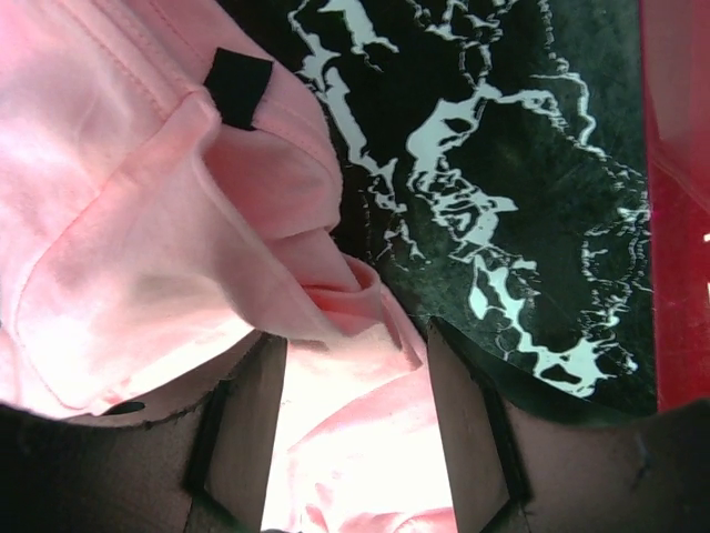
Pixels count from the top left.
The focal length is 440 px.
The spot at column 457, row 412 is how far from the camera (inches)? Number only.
4

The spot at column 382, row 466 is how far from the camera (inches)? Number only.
9

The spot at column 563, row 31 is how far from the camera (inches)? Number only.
4

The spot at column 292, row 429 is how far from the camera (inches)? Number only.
8

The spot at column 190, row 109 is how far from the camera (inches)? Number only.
4

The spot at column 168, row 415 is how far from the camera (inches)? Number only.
3

